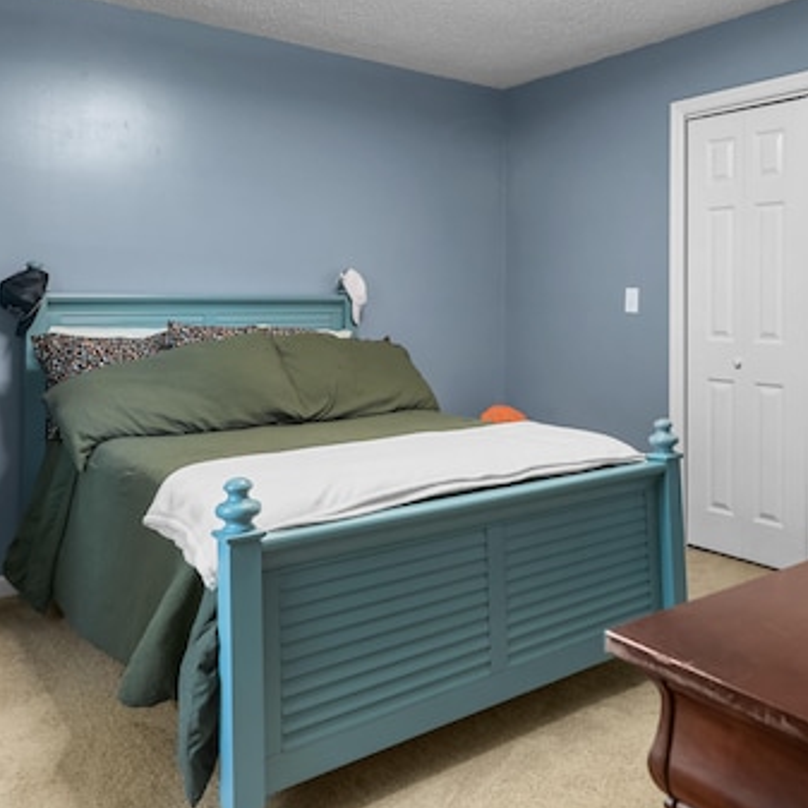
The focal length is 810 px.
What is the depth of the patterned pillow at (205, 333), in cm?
326.8
